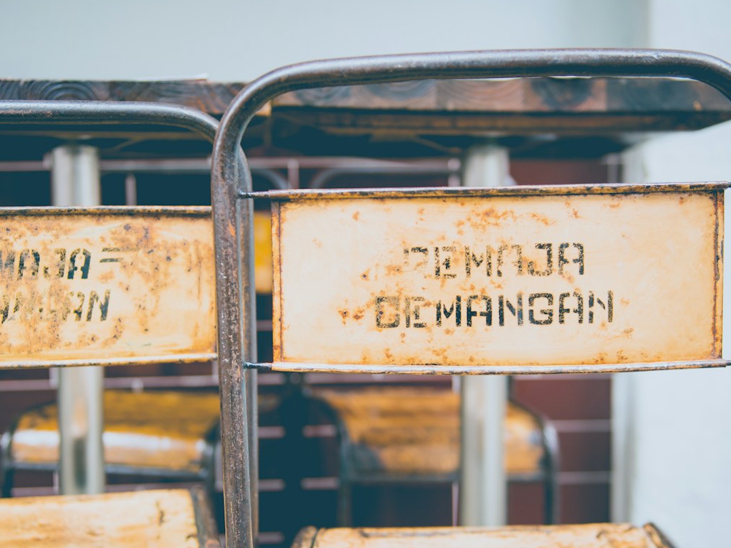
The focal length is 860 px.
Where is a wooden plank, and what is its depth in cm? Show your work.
Position in the image: (500, 275)
Endpoints: (276, 283), (720, 272)
Size in pixels = sqrt((720 - 276)^2 + (283 - 272)^2) = 444 px
Physical size ≈ 29.4 cm
Depth = focal length * physical size / size in pixels = 860 * 29.4 / 444 = 56.9 cm
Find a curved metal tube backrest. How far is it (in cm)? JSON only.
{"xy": [496, 68], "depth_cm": 55.7}
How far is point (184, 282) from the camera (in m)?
0.649
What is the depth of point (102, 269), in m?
0.635
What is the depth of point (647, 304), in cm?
57.0
